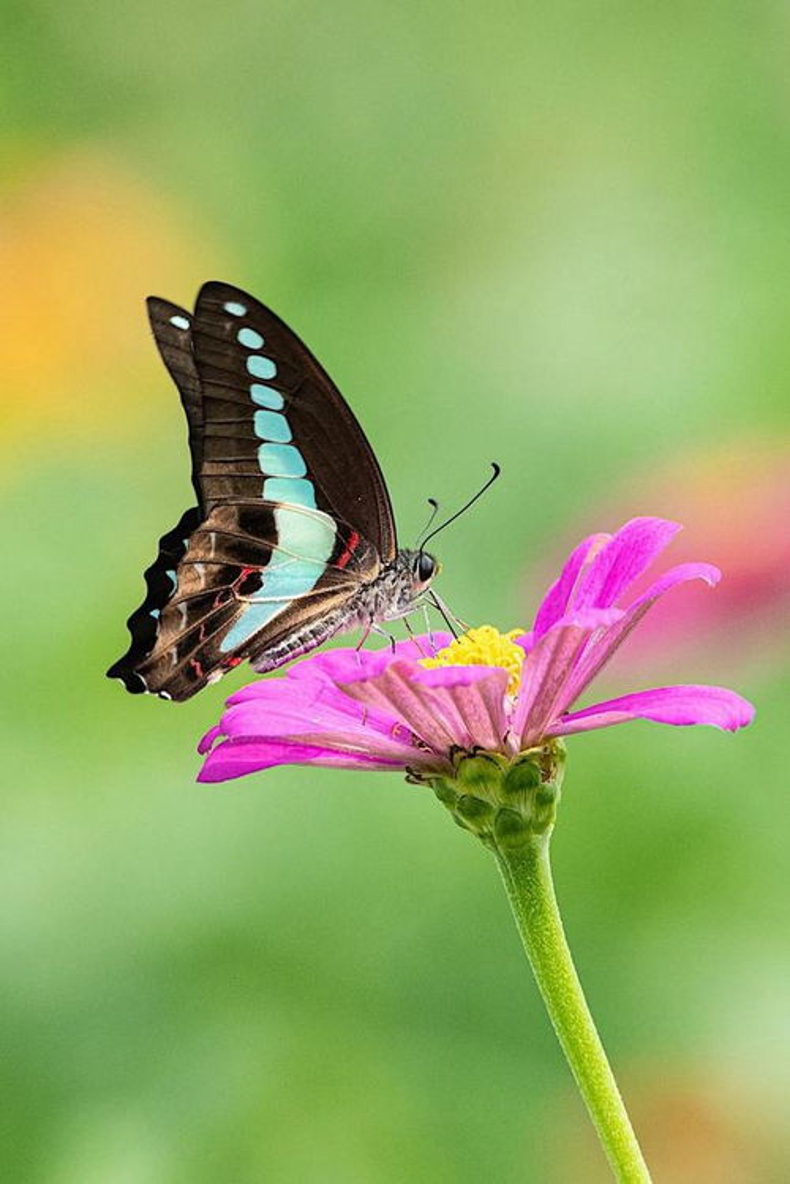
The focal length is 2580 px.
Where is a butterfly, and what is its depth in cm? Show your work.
Position in the image: (263, 509)
Endpoints: (253, 297), (266, 671)
Size in pixels = √((266 − 253)² + (671 − 297)²) = 374 px
True size ≈ 4.4 cm
Distance = focal length × true size ÷ size in pixels = 2580 × 4.4 ÷ 374 = 30.4 cm
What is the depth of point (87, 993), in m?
0.406
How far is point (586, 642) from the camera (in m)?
0.238
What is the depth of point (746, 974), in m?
0.402
